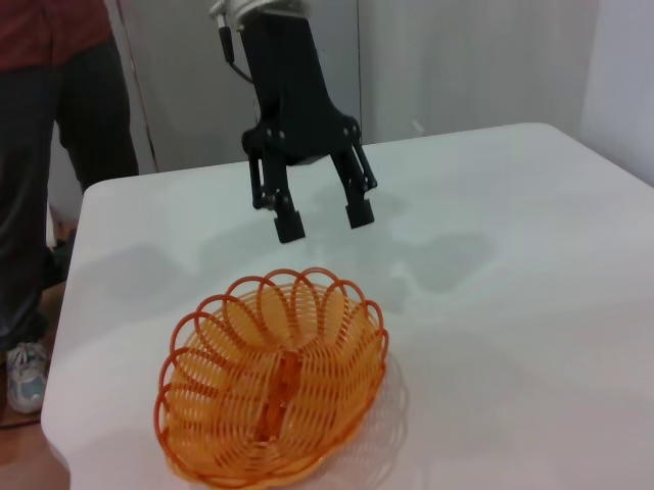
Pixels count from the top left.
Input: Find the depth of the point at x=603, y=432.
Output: 40.0 centimetres
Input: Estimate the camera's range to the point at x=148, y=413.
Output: 43.0 centimetres
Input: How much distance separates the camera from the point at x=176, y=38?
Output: 201.8 centimetres
